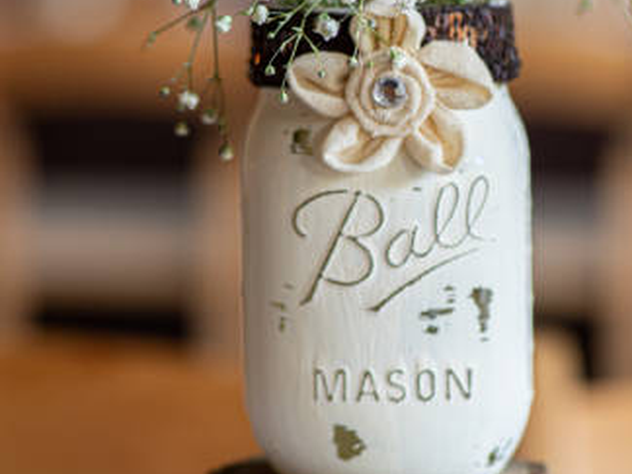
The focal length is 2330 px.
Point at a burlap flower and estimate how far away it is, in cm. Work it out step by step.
Pixel: (393, 92)
Endpoints: (299, 98), (492, 88)
Size in pixels = √((492 − 299)² + (98 − 88)²) = 193 px
Actual size ≈ 5.3 cm
Distance from the camera = focal length × actual size / size in pixels = 2330 × 5.3 / 193 = 64.0 cm
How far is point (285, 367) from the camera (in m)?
0.648
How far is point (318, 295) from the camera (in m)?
0.643
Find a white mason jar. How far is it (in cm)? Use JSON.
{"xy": [391, 270], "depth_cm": 63.8}
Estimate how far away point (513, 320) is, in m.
0.656
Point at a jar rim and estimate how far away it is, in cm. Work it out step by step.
Pixel: (437, 28)
Endpoints: (250, 53), (513, 30)
Size in pixels = √((513 − 250)² + (53 − 30)²) = 264 px
Actual size ≈ 7.4 cm
Distance from the camera = focal length × actual size / size in pixels = 2330 × 7.4 / 264 = 65.3 cm
